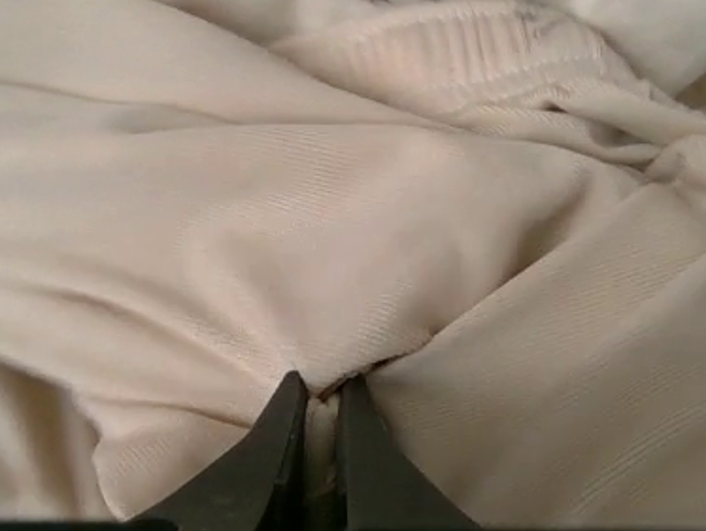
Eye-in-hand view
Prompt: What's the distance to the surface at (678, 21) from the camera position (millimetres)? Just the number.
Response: 171

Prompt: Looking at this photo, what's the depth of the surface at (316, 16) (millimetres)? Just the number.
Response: 185

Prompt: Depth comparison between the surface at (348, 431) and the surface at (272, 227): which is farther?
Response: surface at (272, 227)

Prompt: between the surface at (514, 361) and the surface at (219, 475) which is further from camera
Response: surface at (514, 361)

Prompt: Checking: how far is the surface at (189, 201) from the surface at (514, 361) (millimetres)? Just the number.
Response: 76

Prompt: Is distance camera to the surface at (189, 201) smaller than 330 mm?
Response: yes

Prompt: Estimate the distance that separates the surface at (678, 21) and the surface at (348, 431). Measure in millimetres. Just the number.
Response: 127

